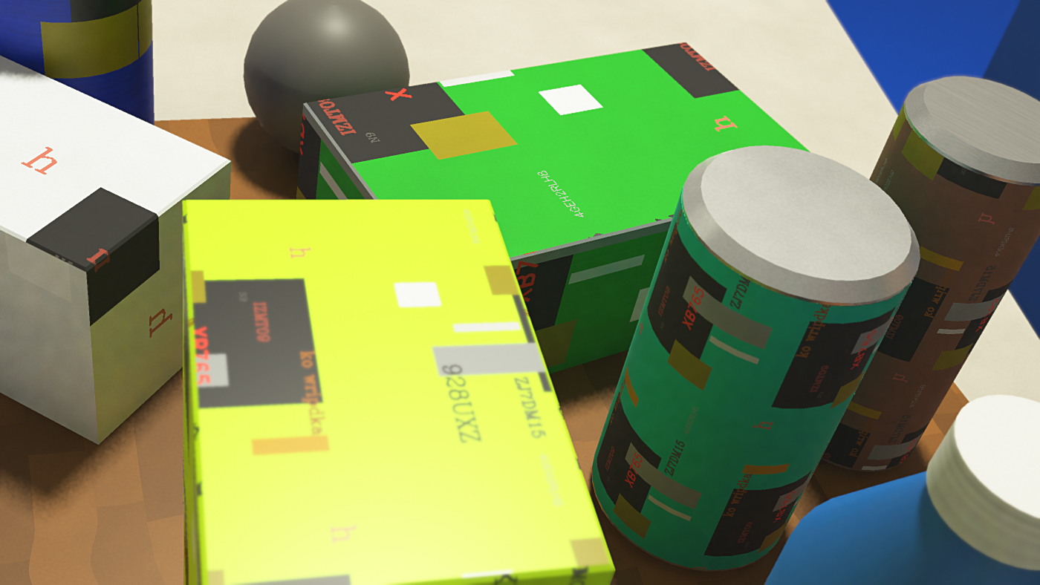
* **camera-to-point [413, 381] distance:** 22 cm.
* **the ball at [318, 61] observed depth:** 46 cm.
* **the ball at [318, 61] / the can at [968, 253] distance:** 25 cm.
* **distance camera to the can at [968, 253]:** 36 cm.
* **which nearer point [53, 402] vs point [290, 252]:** Point [290, 252].
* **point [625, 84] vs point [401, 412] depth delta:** 27 cm.
